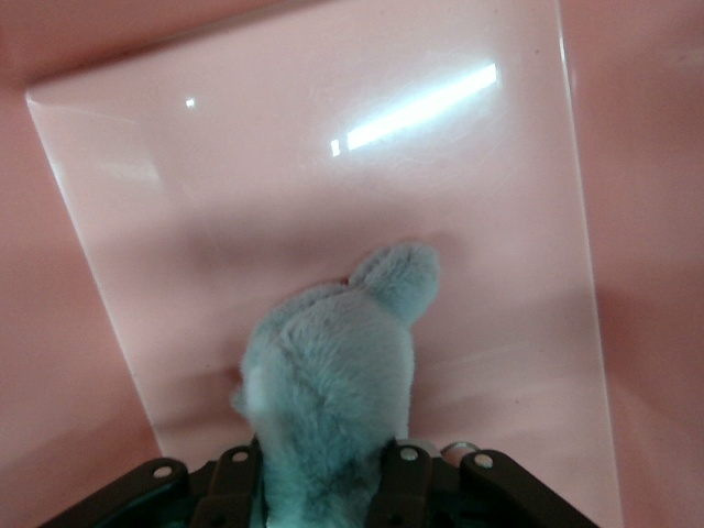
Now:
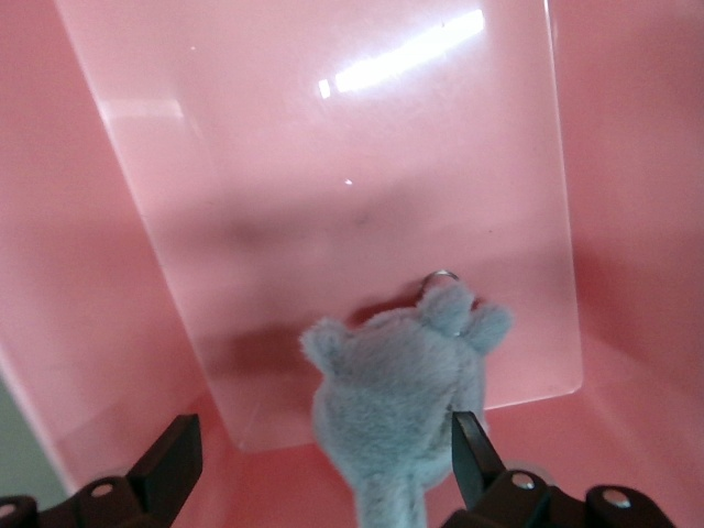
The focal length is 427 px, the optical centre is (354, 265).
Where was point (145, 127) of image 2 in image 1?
[137, 289]
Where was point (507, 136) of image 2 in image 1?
[536, 308]
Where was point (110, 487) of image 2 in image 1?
on the gripper
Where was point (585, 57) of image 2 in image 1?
[628, 248]
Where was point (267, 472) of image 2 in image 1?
out of view
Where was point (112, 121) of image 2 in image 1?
[102, 282]
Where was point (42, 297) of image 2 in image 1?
out of view
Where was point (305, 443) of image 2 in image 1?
out of view
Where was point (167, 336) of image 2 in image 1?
hidden
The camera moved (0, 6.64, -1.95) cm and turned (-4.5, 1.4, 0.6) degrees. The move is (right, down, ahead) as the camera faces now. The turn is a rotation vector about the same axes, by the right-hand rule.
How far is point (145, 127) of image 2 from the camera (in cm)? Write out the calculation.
In image 1: (137, 289)
Lens distortion: small
Without the rotation = (137, 289) rotated by (4.5, -1.4, -0.6) degrees = (124, 258)
Disparity in y = 258 - 127 = 131 px
Pixels from centre = 258 - 265 = -7 px
Depth = (focal length × move down - pixels from centre × move ahead) / disparity = (427 × 6.64 - (-7) × (-1.95)) / 131 = (2835.28 - 13.65) / 131 = 2821.63 / 131 = 21.5 cm
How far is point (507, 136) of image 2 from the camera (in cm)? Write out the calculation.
In image 1: (536, 308)
Lens distortion: small
Without the rotation = (536, 308) rotated by (4.5, -1.4, -0.6) degrees = (523, 272)
Disparity in y = 272 - 136 = 136 px
Pixels from centre = 272 - 265 = 7 px
Depth = (focal length × move down - pixels from centre × move ahead) / disparity = (427 × 6.64 - 7 × (-1.95)) / 136 = (2835.28 - (-13.65)) / 136 = 2848.93 / 136 = 20.9 cm
